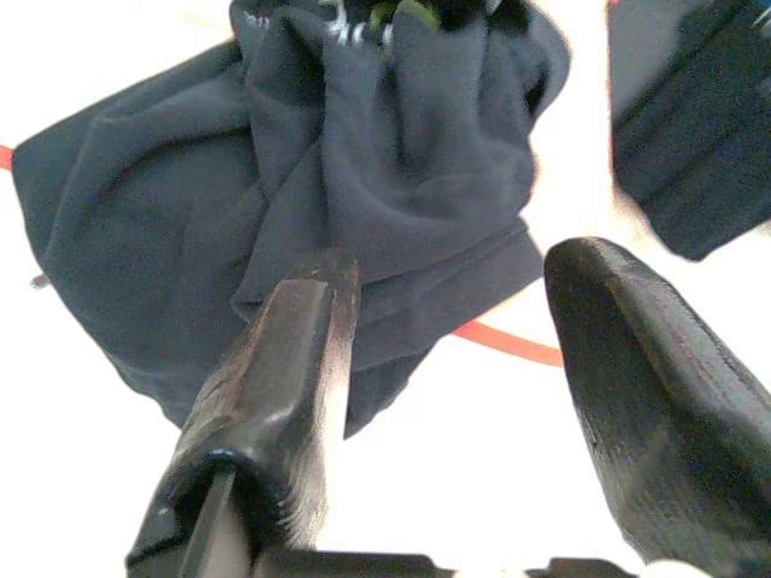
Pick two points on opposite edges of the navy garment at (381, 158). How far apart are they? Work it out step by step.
True size ≈ 26.0 cm
Edge pixels: (101, 346), (560, 39)
Apparent size = sqrt((560 - 101)^2 + (346 - 39)^2) = 552 px
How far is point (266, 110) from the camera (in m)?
0.184
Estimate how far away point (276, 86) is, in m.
0.186
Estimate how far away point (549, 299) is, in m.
0.100
